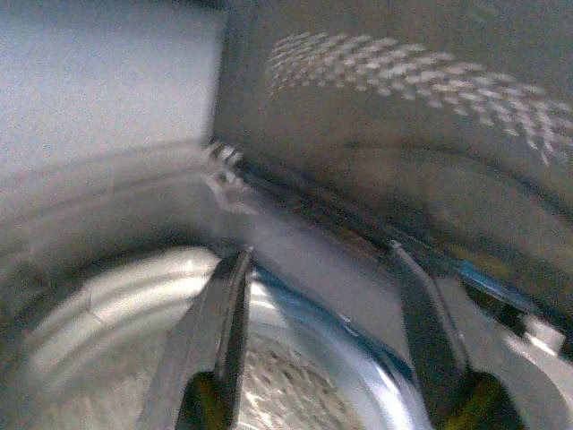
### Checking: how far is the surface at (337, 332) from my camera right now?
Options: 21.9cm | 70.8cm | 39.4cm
39.4cm

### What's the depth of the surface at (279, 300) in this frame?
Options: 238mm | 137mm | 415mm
415mm

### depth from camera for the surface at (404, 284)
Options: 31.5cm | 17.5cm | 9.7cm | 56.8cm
9.7cm

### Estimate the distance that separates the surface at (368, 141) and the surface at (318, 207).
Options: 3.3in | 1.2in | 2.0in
3.3in

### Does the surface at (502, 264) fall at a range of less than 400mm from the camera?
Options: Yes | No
Yes

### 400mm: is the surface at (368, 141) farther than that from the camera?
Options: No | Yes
No

